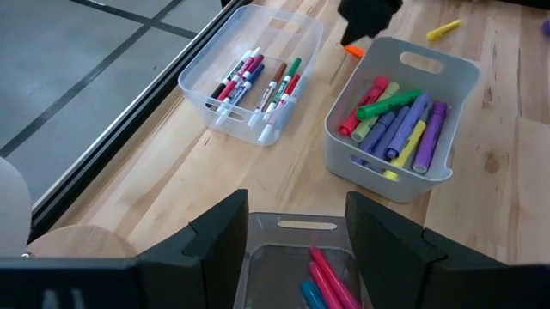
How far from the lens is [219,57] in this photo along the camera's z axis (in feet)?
1.586

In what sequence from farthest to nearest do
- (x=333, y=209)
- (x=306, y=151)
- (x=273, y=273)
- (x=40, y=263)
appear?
(x=306, y=151), (x=333, y=209), (x=273, y=273), (x=40, y=263)

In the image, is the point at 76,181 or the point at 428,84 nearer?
the point at 76,181

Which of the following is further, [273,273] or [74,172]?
[74,172]

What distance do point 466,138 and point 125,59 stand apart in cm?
203.5

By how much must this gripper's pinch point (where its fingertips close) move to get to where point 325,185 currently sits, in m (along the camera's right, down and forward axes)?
(0.052, 0.017, 0.251)

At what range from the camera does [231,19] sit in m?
0.431

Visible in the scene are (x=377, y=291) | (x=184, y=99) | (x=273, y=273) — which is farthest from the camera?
(x=184, y=99)

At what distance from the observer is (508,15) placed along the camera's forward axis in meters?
0.538

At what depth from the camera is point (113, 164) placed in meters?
0.389

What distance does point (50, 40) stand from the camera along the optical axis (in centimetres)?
198.4

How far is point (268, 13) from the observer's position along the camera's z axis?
48.0 centimetres

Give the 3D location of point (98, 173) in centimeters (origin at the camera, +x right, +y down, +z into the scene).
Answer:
(-24.6, 2.2, 38.1)

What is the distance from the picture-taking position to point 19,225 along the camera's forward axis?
0.519 ft

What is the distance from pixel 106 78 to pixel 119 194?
5.701 ft

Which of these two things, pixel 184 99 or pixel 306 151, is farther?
pixel 184 99

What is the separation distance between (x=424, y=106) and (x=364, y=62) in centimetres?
10.8

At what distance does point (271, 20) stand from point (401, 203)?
0.422 m

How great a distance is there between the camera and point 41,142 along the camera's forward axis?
59.38 inches

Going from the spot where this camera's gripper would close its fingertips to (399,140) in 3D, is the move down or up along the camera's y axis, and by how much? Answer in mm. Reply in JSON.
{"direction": "up", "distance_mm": 42}

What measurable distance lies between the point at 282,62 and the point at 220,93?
126 millimetres

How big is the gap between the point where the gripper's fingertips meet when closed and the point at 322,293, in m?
0.219

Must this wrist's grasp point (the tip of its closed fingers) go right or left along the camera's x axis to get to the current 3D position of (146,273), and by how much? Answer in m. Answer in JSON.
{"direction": "left", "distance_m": 0.026}

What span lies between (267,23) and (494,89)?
0.409m

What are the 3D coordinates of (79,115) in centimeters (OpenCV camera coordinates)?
(-114.7, -24.6, 160.4)

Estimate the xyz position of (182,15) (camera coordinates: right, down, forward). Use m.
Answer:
(-0.711, -1.078, 2.087)

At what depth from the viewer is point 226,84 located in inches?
17.52
